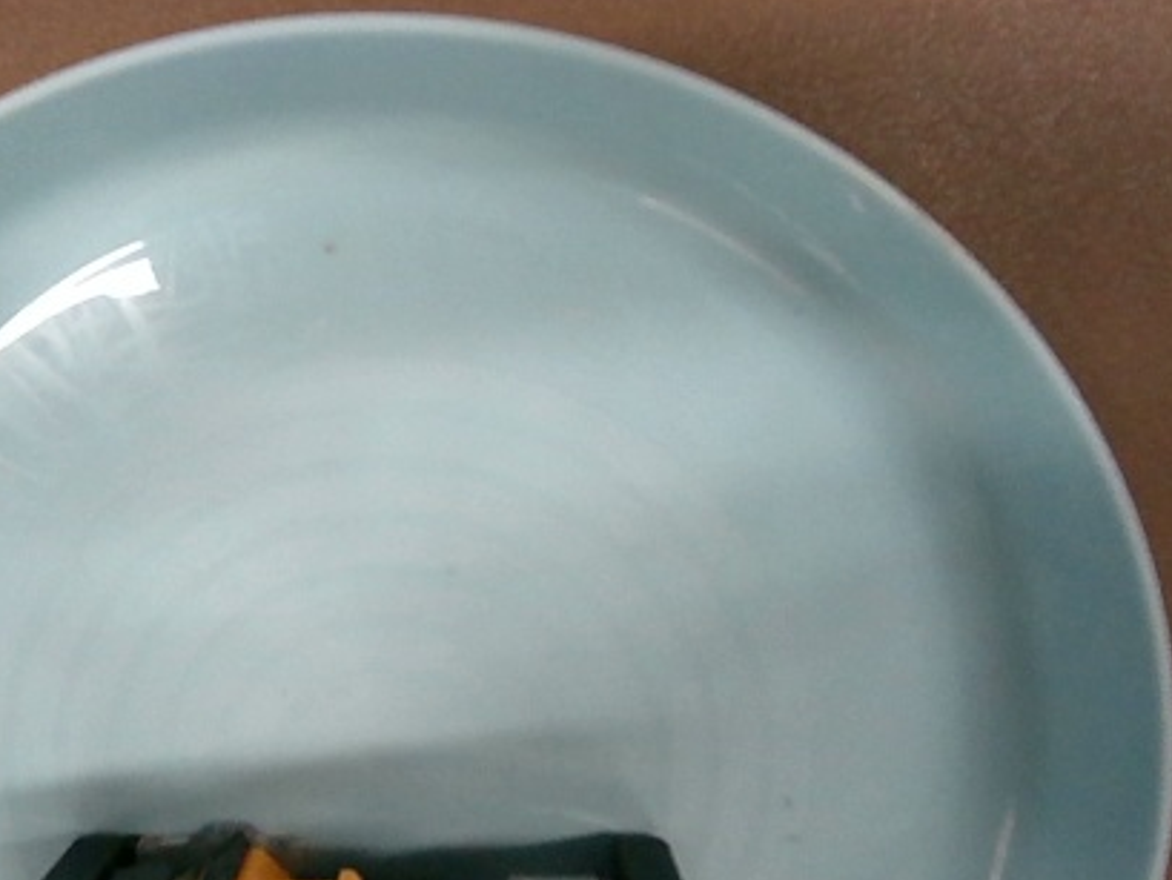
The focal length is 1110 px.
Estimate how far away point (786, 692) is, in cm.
14.2
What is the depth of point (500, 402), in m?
0.133
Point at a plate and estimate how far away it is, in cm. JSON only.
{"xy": [379, 431], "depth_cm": 13.4}
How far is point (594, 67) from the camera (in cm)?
11.1
